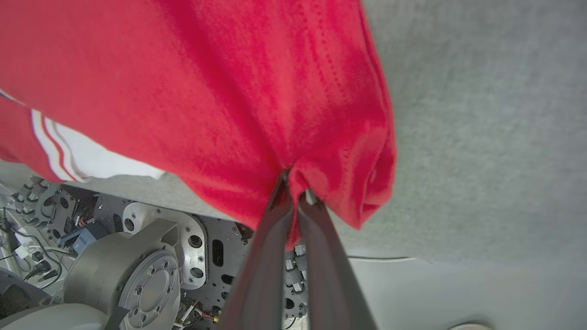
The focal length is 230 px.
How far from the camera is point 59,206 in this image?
40.8 centimetres

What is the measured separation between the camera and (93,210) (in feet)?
1.389

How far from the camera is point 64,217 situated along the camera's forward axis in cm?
41.5

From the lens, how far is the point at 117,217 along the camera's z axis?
40.5cm

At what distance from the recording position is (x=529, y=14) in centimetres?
6.5

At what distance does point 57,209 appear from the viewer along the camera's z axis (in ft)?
1.350

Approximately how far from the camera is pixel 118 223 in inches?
16.09

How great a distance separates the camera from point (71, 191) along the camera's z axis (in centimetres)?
38.5

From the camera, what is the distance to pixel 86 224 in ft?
1.380
